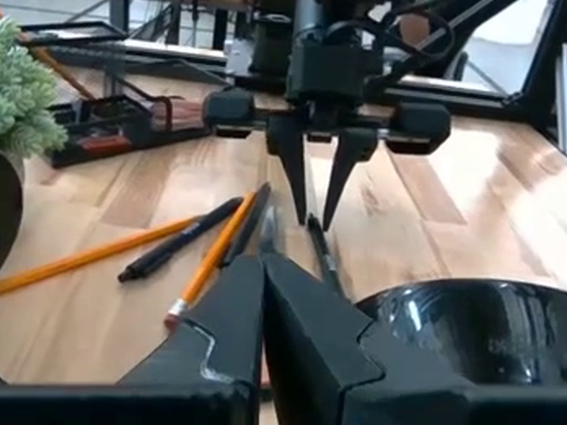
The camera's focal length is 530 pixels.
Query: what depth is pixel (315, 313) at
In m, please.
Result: 0.077 m.
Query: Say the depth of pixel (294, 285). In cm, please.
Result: 8.8 cm.
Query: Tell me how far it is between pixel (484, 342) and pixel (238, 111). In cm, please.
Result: 26.9 cm.
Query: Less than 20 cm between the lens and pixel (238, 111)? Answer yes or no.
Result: No.
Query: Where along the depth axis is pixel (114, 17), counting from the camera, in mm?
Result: 1653 mm.
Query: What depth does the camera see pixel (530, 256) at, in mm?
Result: 441 mm.
